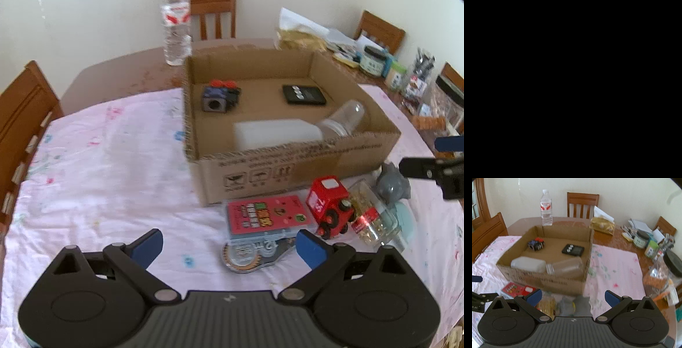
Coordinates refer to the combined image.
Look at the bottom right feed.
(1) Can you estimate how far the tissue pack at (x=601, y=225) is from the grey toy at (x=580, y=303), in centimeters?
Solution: 40.6 centimeters
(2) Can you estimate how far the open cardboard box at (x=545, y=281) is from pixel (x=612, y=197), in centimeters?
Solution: 124.9 centimeters
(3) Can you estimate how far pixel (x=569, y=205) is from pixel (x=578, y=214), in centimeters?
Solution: 17.9 centimeters
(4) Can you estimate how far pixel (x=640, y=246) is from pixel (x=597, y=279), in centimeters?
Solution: 30.8 centimeters
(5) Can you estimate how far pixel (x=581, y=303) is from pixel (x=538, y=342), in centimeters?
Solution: 16.9 centimeters
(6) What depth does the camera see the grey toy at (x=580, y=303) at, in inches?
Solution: 7.7 inches
